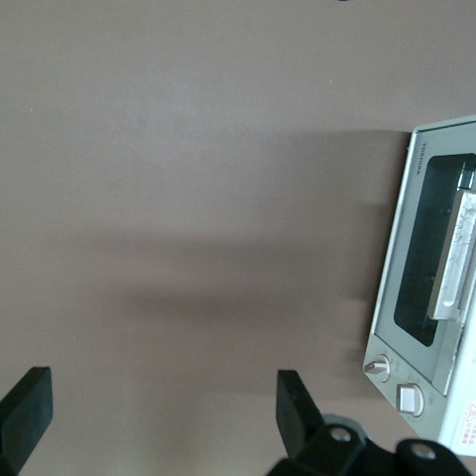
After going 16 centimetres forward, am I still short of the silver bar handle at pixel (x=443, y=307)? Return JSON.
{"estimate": true}

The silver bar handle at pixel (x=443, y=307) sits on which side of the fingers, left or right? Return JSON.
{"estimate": "right"}

